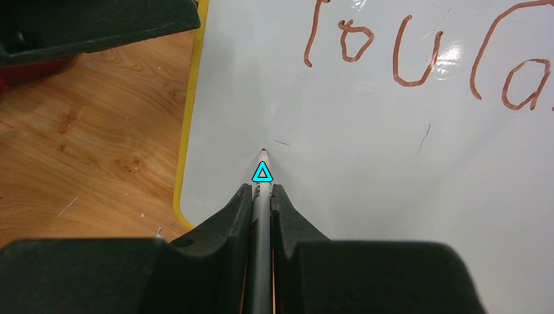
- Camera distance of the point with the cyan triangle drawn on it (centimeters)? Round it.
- That's 16 centimetres.
